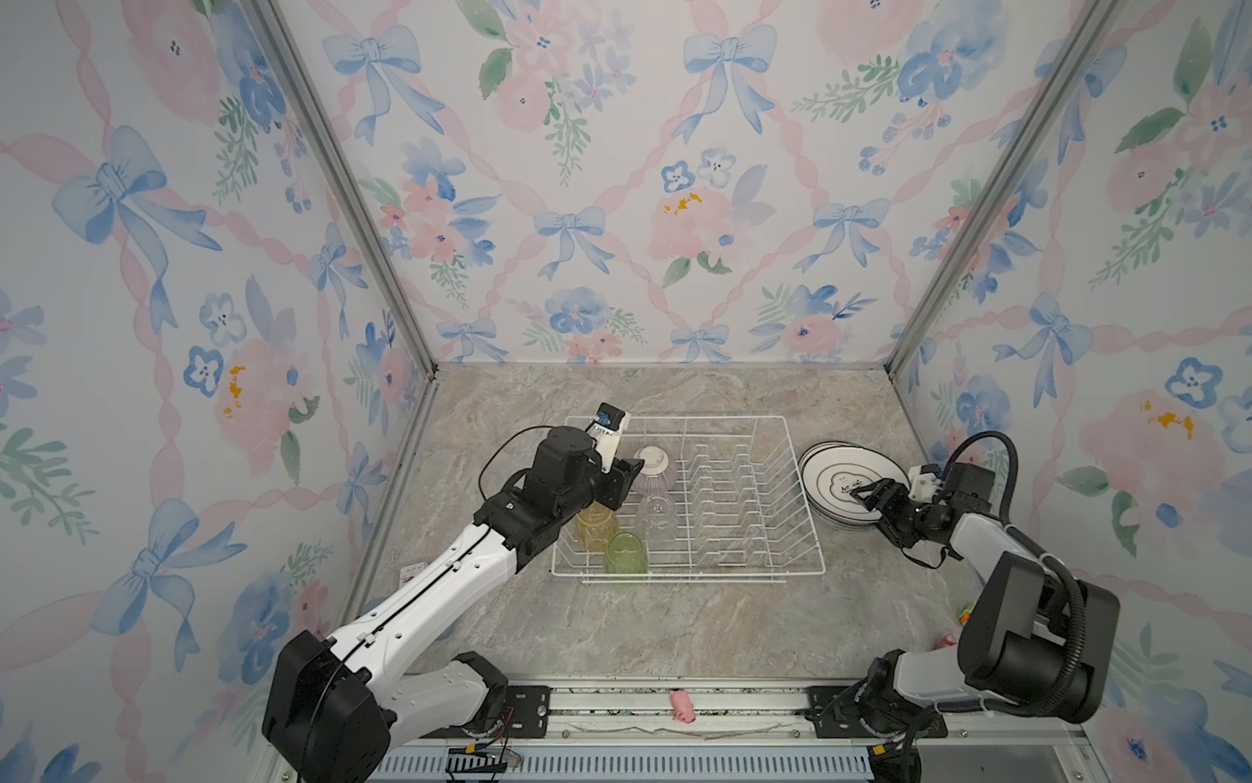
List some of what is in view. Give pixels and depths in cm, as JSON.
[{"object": "clear glass cup", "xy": [656, 513], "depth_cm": 85.4}]
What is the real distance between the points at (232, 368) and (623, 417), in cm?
51.8
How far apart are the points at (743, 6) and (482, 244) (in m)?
0.609
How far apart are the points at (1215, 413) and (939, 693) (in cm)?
45.7
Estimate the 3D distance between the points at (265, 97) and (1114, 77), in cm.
124.1
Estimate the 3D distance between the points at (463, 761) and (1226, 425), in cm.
108.3
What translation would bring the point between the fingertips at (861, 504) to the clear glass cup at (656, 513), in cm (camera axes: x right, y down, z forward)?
-39.0, 0.4, -6.6
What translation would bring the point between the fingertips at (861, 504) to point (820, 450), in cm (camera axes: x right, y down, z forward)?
-3.7, -9.5, 10.5
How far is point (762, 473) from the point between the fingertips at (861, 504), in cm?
19.5
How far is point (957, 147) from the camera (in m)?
0.864
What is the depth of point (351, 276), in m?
0.944
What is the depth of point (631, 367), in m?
1.224
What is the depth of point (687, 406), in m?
1.154
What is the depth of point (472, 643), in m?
0.821
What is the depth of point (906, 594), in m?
0.875
